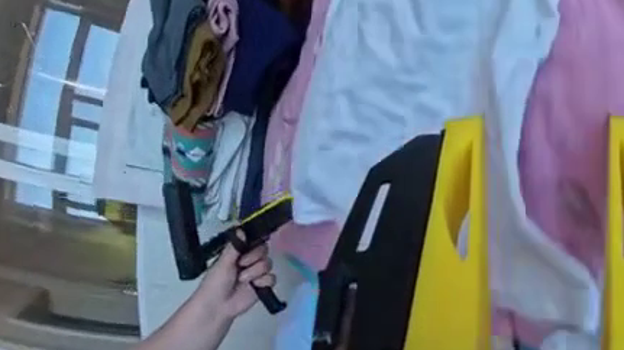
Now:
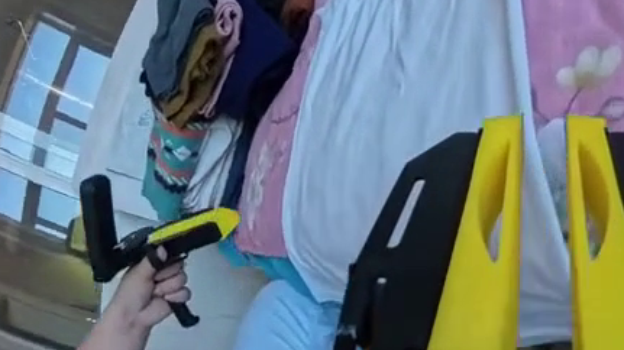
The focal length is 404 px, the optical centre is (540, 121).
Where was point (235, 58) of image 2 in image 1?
[236, 54]
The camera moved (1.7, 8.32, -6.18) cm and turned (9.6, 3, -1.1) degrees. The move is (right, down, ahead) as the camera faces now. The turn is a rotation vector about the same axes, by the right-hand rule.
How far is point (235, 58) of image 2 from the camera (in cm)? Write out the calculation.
Same point in image 1: (236, 54)
Lens distortion: too large to triangulate
Depth by eye ≈ 58.7 cm
